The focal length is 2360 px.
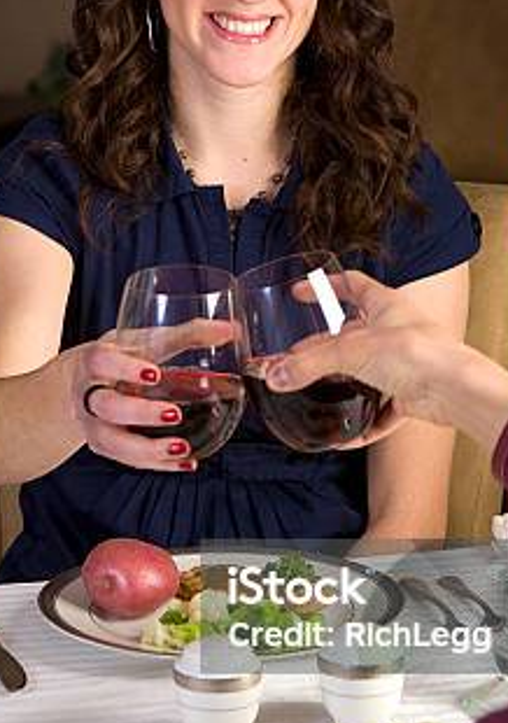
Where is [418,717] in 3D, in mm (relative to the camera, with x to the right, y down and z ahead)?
(107, 232, 1539)

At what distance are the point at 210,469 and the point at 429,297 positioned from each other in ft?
0.87

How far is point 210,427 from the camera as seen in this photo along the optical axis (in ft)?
4.74

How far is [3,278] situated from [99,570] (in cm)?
55

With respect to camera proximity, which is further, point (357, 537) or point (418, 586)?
point (357, 537)

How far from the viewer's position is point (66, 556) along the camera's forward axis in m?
2.19

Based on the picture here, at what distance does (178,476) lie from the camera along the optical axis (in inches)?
85.7

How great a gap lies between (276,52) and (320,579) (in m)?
0.62

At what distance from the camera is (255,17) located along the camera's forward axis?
216cm

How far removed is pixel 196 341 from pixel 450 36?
3.34 metres

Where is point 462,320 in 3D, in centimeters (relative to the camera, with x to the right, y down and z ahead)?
(20, -4, 229)

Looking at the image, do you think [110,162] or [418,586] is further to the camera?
[110,162]

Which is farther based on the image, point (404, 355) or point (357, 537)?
point (357, 537)

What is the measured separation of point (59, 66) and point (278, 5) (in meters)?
3.25

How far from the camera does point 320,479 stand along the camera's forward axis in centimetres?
221

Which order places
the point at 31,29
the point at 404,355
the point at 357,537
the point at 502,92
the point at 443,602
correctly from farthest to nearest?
1. the point at 31,29
2. the point at 502,92
3. the point at 357,537
4. the point at 443,602
5. the point at 404,355

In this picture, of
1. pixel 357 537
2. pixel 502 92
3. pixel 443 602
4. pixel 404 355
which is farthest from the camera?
pixel 502 92

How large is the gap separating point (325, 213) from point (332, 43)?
0.17 meters

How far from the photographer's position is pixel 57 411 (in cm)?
195

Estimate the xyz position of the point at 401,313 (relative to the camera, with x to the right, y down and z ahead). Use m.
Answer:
(0.09, -0.03, 1.40)

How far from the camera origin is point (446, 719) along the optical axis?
5.04 feet

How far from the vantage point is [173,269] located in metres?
1.45

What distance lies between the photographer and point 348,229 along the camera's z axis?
7.30 feet
